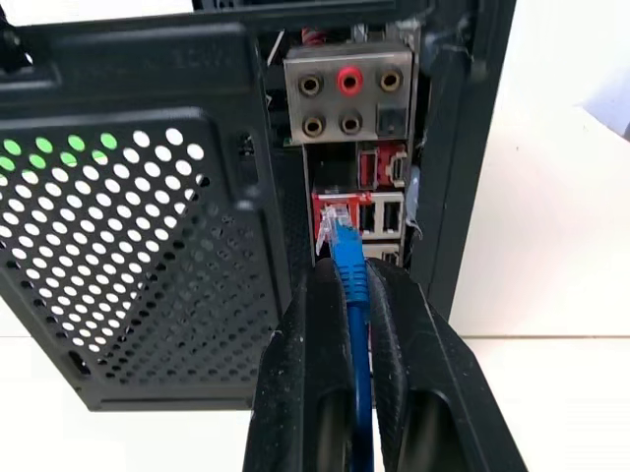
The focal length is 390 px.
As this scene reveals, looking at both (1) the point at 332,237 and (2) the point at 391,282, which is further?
(1) the point at 332,237

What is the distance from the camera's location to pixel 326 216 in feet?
0.42

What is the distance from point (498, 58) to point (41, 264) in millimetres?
178

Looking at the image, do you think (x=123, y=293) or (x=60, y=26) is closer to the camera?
(x=60, y=26)

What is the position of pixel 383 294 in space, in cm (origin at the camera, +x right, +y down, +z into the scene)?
(1.4, 1.1, 7.5)

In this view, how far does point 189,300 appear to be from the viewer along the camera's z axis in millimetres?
166

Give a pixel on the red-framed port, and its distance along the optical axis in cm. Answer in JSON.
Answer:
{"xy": [333, 208], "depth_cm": 12.9}

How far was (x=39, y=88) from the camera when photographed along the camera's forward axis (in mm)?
114

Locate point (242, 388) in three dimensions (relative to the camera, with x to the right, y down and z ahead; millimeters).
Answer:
(-35, 81, 205)

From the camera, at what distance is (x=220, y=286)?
0.531 feet

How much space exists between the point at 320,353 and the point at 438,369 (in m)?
0.02

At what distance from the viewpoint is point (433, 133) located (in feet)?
0.40

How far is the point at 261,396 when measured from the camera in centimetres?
6.1

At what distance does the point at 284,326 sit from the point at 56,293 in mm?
138

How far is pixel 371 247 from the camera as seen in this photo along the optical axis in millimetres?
150

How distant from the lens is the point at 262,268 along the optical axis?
155 millimetres

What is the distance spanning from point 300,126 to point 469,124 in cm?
5.2

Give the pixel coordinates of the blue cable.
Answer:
(353, 275)

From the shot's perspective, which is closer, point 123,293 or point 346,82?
point 346,82
